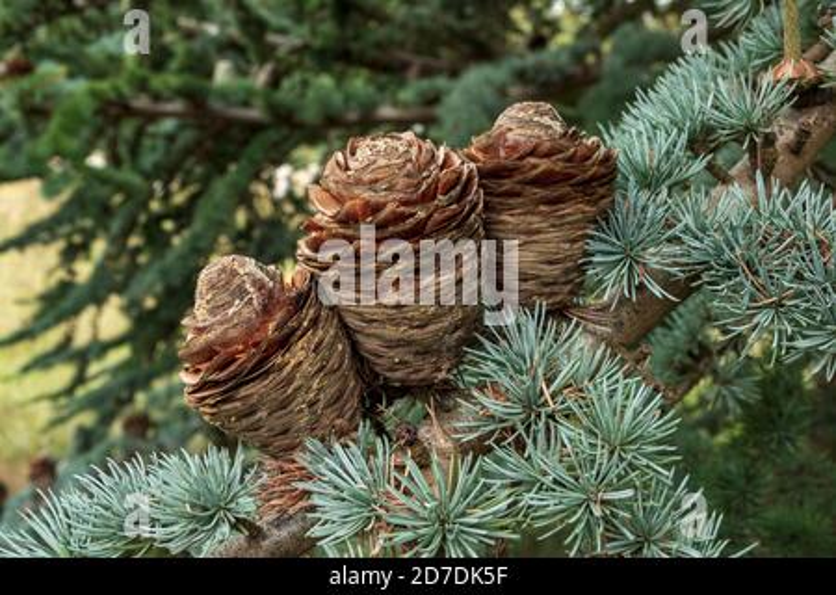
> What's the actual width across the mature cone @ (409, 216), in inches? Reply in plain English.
That'd be about 2.1 inches.
